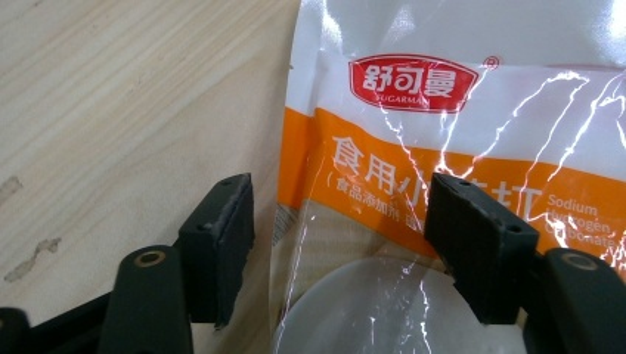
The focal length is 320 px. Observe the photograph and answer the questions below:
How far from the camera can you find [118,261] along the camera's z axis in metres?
0.112

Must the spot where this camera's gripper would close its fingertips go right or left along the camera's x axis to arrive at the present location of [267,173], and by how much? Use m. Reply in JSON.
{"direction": "left", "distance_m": 0.027}

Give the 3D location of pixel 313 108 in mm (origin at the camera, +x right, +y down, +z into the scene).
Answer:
(0, -26, 119)

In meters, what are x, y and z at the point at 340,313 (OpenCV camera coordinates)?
(0.008, 0.041, 0.096)

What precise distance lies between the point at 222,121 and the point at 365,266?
7.9cm

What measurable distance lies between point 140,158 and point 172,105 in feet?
0.082

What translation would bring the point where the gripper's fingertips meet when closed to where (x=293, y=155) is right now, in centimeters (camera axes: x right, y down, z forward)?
(-1.7, -1.5, 0.4)

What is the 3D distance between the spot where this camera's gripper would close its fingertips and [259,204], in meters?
0.029

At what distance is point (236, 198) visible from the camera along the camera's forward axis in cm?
8.2

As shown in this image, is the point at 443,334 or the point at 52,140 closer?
the point at 443,334

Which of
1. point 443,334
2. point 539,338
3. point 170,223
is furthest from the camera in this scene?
point 170,223

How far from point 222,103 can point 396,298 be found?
9.9 cm

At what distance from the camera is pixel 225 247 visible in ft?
0.230

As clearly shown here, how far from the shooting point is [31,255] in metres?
0.110

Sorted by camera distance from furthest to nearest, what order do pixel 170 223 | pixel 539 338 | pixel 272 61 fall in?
pixel 272 61
pixel 170 223
pixel 539 338

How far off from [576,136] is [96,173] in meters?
0.189

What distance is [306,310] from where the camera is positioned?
0.094 m

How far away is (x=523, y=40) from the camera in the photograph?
15.2cm

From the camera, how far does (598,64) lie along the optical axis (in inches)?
5.96

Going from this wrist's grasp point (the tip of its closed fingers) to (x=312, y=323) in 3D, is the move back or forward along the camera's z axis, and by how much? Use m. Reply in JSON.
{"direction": "back", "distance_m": 0.019}

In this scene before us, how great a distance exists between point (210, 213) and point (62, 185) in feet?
0.270

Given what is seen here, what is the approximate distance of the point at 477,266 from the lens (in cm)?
7.6

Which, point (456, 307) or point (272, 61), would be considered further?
point (272, 61)

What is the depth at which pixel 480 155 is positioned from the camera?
12.3cm

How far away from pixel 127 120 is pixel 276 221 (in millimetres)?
77

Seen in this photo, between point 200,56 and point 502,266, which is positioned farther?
point 200,56

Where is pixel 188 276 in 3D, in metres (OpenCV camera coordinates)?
(-0.026, 0.021, 0.067)
